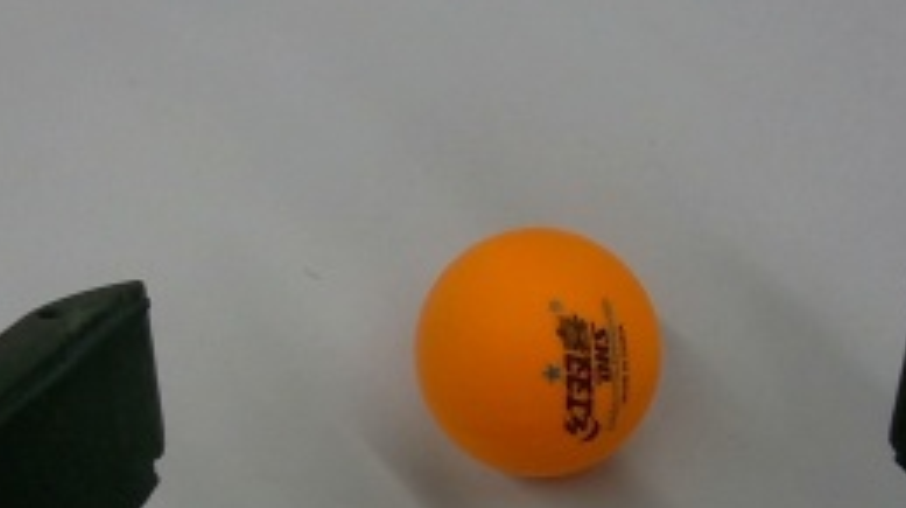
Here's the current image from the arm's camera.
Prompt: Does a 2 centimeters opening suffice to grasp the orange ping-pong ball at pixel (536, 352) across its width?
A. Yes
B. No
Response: B

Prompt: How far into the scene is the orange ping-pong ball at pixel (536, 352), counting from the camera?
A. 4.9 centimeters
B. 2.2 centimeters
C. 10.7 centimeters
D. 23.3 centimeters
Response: C

